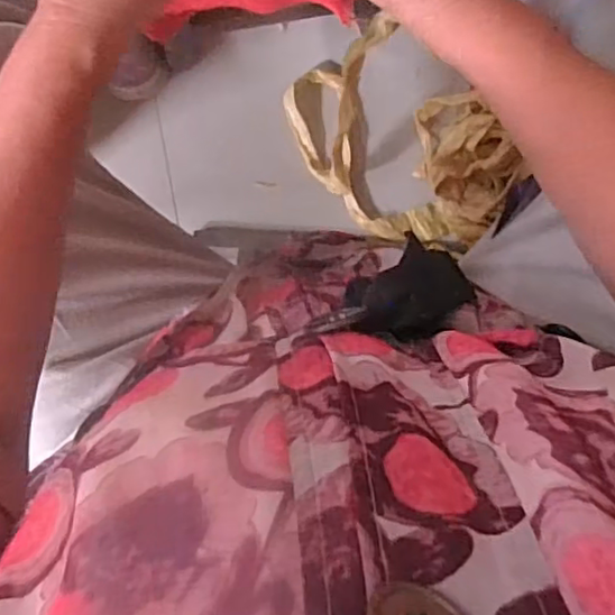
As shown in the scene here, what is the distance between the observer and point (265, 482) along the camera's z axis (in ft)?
0.735

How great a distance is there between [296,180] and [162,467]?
0.634 metres

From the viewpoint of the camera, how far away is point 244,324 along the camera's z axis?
0.358 meters

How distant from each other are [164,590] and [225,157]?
0.676 m

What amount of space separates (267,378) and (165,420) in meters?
0.043

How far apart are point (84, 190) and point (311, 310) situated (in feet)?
0.603

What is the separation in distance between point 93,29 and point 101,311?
20.2 cm

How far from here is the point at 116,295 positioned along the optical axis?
1.477 feet

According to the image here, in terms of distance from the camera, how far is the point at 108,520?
222mm

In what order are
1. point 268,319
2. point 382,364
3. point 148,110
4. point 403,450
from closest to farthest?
1. point 403,450
2. point 382,364
3. point 268,319
4. point 148,110

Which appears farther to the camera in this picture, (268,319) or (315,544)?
(268,319)

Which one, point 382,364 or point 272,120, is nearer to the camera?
point 382,364

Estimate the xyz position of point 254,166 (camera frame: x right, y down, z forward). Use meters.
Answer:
(-0.066, -0.173, 0.832)

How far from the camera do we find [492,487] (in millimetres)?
239

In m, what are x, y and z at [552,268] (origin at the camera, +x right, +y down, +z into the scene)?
(0.159, -0.027, 0.458)

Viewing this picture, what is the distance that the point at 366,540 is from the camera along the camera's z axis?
8.49 inches

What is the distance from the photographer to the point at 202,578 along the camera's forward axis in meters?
0.205

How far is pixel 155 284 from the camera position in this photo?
0.463 meters

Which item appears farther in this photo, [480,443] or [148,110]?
[148,110]

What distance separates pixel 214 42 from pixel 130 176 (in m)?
0.187

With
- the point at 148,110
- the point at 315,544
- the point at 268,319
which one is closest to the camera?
the point at 315,544

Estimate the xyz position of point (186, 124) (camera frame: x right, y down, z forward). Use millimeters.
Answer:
(-145, -221, 810)

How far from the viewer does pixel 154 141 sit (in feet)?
2.650
